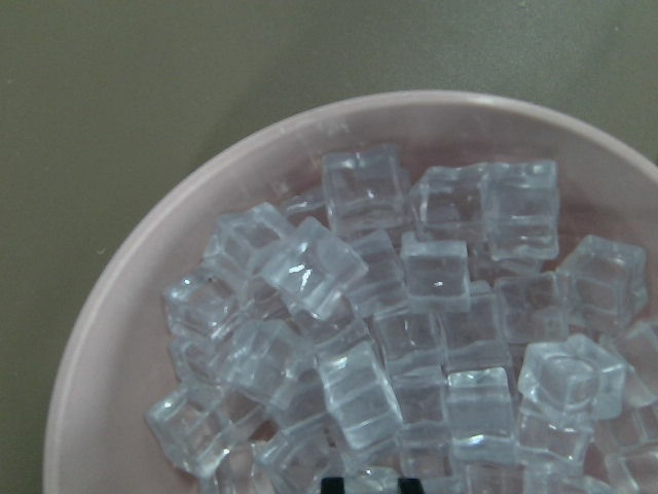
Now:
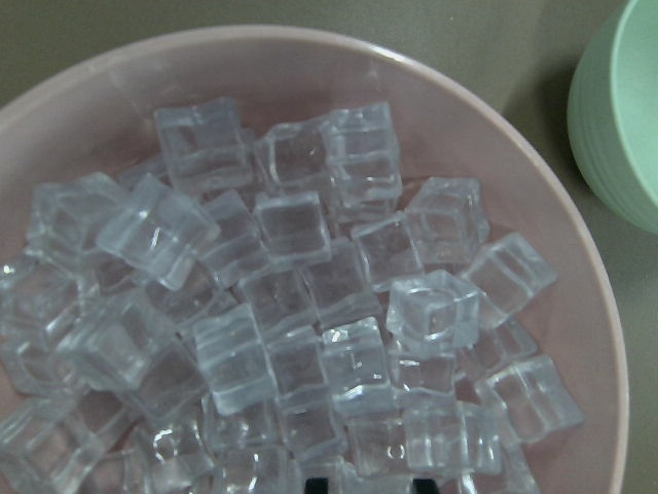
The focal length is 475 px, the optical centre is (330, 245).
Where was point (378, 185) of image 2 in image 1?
[531, 243]
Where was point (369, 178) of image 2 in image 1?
[523, 236]
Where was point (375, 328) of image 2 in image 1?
[504, 382]
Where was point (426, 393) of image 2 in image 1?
[552, 457]
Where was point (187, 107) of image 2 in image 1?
[352, 152]
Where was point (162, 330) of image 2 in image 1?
[304, 350]
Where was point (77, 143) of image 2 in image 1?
[255, 182]
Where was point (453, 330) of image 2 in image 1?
[594, 402]
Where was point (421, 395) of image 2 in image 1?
[546, 458]
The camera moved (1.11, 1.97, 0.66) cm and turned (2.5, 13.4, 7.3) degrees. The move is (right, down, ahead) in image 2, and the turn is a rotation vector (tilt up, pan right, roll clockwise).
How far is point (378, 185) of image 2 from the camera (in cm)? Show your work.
Same point in image 1: (531, 243)
Lens distortion: small
Corrected for the turn = (531, 243) rotated by (-2.5, -13.4, -7.3) degrees = (410, 246)
Parallax in y = 246 - 185 = 61 px
Pixels from centre = 246 - 245 = 1 px
Depth = (focal length * move down - pixels from centre * move ahead) / parallax = (475 * 1.97 - 1 * 0.66) / 61 = (935.75 - 0.66) / 61 = 935.09 / 61 = 15.3 cm
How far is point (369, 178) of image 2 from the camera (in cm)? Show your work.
Same point in image 1: (523, 236)
Lens distortion: small
Corrected for the turn = (523, 236) rotated by (-2.5, -13.4, -7.3) degrees = (402, 241)
Parallax in y = 241 - 178 = 63 px
Pixels from centre = 241 - 245 = -4 px
Depth = (focal length * move down - pixels from centre * move ahead) / parallax = (475 * 1.97 - (-4) * 0.66) / 63 = (935.75 - (-2.64)) / 63 = 938.39 / 63 = 14.9 cm
